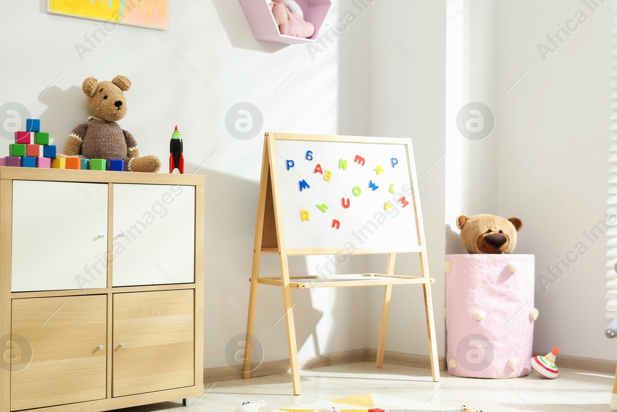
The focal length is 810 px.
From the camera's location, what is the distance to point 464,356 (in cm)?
378

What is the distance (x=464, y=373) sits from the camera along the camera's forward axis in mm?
3765

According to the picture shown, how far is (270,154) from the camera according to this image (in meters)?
3.51

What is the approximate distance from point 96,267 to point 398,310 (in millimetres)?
1852

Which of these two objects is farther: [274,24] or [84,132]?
[274,24]

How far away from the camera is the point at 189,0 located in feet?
11.8

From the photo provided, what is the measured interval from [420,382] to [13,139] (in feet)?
6.47

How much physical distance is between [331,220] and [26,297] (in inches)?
55.4

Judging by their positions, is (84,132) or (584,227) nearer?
(84,132)

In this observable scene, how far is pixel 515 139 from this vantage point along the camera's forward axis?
168 inches

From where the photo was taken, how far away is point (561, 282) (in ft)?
13.2

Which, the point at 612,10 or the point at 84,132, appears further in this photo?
the point at 612,10

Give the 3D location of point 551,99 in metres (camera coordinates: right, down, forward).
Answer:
(1.24, -0.54, 4.11)

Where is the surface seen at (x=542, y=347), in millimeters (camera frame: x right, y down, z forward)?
(1210, 730, 4109)

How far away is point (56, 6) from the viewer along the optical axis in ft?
10.3

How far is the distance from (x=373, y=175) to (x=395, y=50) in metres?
0.85

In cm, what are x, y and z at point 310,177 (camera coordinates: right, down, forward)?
(1, -13, 363)

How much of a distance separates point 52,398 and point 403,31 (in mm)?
2552

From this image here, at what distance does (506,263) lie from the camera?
12.4 feet

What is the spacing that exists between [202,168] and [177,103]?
11.7 inches

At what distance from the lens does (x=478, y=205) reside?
4.22 metres
